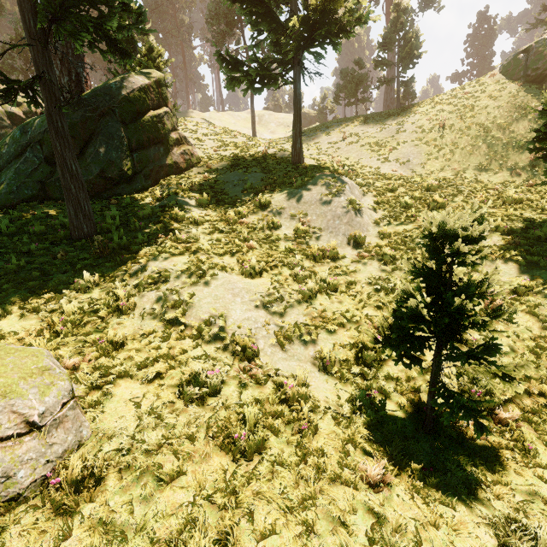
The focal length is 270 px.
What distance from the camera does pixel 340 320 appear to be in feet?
21.9

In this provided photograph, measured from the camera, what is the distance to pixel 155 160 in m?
14.8

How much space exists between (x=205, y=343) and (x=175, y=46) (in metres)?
79.3

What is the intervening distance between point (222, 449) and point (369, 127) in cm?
2766

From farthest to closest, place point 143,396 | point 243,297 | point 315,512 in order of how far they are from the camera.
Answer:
point 243,297 > point 143,396 > point 315,512

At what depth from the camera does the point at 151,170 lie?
578 inches

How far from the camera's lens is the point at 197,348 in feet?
17.4

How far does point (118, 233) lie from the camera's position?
30.0ft

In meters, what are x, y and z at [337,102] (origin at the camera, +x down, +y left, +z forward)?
(-22.77, -8.46, 36.34)

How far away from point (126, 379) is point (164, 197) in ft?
31.3

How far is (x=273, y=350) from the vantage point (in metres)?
5.71

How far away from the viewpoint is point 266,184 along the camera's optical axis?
44.7 ft

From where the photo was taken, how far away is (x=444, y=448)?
14.0 feet

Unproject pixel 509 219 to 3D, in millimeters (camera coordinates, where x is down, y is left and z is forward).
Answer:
(-1919, -8357, 9672)

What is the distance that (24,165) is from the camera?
12.0 m

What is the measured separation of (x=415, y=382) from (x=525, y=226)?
312 inches

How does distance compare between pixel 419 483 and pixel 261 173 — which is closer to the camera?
pixel 419 483

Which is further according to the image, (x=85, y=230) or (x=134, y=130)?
(x=134, y=130)

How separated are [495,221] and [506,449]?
820cm

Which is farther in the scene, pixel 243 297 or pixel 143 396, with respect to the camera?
pixel 243 297

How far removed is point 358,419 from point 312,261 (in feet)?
17.0

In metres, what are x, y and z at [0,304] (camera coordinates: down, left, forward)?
(0.68, 5.94, 5.95)

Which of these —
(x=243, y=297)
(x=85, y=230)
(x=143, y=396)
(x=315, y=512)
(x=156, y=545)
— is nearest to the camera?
(x=156, y=545)
